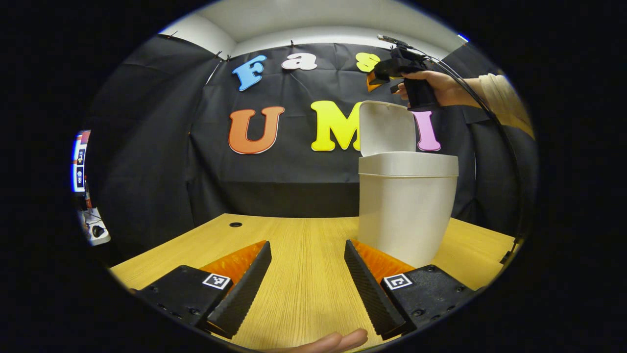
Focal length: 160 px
Looking at this photo, would you say the spot at pixel [295, 185] is nearer to the camera than the spot at pixel [262, 224]? Return a boolean.

false

In three-dimensional space, how far apart are the spot at pixel [308, 167] and the spot at pixel [199, 122], in inches? Just the number.

27

Report the depth value at the spot at pixel [422, 214]. Report lengths in inches. Just the number.

8

Please determine how far apart the spot at pixel [328, 197] and the spot at pixel [262, 224] are. Report lengths in inches. Just the number.

12

Estimate depth: the spot at pixel [328, 197]. Report lengths in inches. Just the number.

27

Along the viewing direction, how far away is the spot at pixel [184, 149], in inches? Just the number.

24

What is the distance between the camera and the spot at pixel [308, 167], in inches? Just the number.

27

The spot at pixel [199, 122] is how far from the camera, in inches? Just the number.

25

